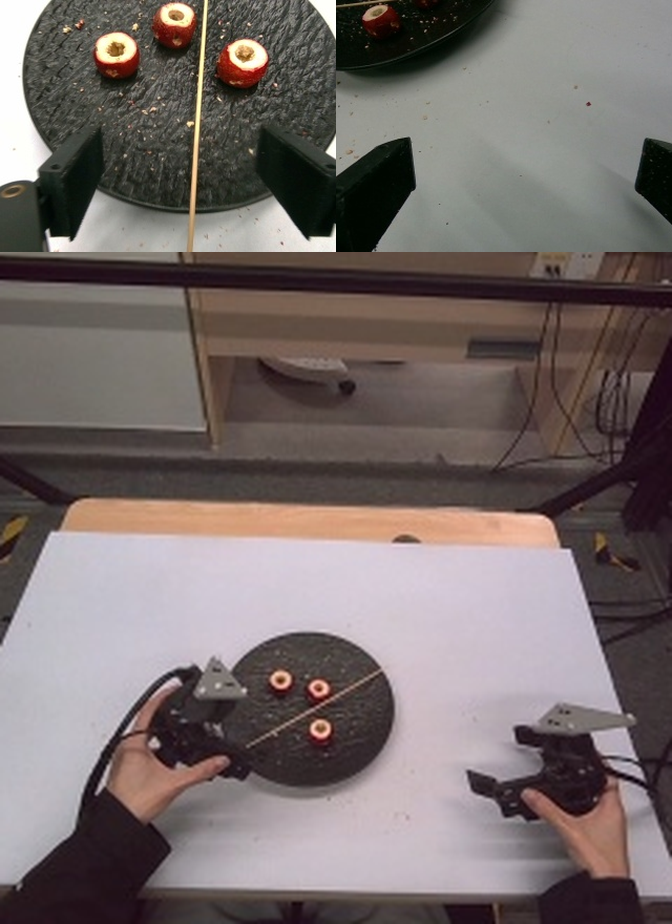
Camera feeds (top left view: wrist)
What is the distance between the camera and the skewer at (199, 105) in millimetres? 147
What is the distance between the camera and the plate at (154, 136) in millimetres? 137
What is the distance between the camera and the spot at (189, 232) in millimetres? 122
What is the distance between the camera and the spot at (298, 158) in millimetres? 75
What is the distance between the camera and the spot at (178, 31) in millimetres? 153
